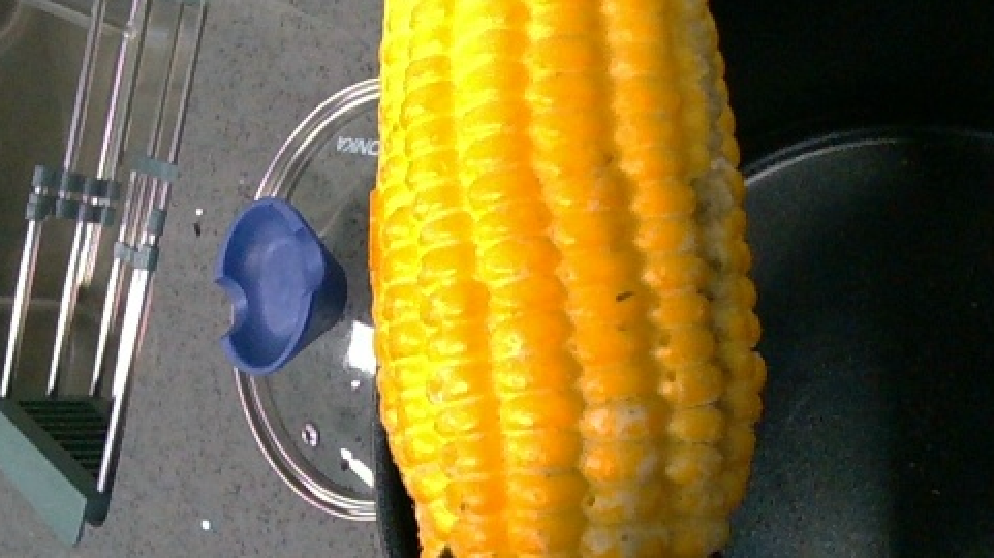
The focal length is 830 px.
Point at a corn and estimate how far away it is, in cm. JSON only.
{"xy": [569, 327], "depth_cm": 8.0}
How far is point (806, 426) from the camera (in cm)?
20.3
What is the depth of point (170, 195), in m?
0.437
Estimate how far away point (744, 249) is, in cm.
9.1
